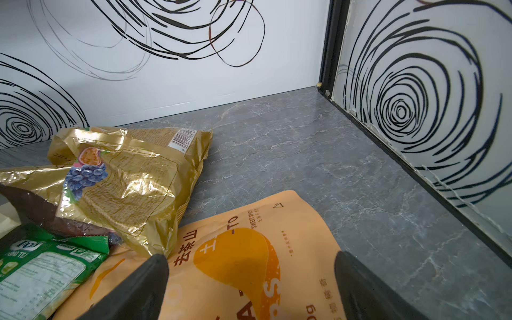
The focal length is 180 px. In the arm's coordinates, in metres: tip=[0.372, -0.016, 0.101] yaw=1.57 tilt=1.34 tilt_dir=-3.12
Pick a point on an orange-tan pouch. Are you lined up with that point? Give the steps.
Orange-tan pouch: at (249, 249)
Where the gripper would land if it went straight down: (256, 292)
Error right in the picture ≈ -0.005 m
Error up in the picture ≈ 0.028 m
Picture right, in the arm's axes = (cos(yaw), sin(yaw)) = (cos(1.57), sin(1.57)) = (0.001, 1.000)
Picture up, in the arm's axes = (-sin(yaw), cos(yaw)) = (-1.000, 0.001)
Move = error right · picture right + error up · picture up = -0.005 · (0.001, 1.000) + 0.028 · (-1.000, 0.001) = (-0.028, -0.005) m
New position = tip + move = (0.372, -0.016) + (-0.028, -0.005) = (0.344, -0.021) m
Distance to move = √((-0.028)² + (-0.005)²) = 0.028 m
Lined up (within 0.02 m)? 0.028 ≥ 0.02, so no
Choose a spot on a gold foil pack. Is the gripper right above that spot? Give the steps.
Gold foil pack: at (124, 180)
Where the gripper would land if it went straight down: (256, 292)
Error right in the picture ≈ -0.148 m
Error up in the picture ≈ 0.105 m
Picture right, in the arm's axes = (cos(yaw), sin(yaw)) = (cos(1.57), sin(1.57)) = (0.001, 1.000)
Picture up, in the arm's axes = (-sin(yaw), cos(yaw)) = (-1.000, 0.001)
Move = error right · picture right + error up · picture up = -0.148 · (0.001, 1.000) + 0.105 · (-1.000, 0.001) = (-0.105, -0.148) m
New position = tip + move = (0.372, -0.016) + (-0.105, -0.148) = (0.267, -0.164) m
Distance to move = √((-0.105)² + (-0.148)²) = 0.181 m
Lined up (within 0.02 m)? 0.181 ≥ 0.02, so no
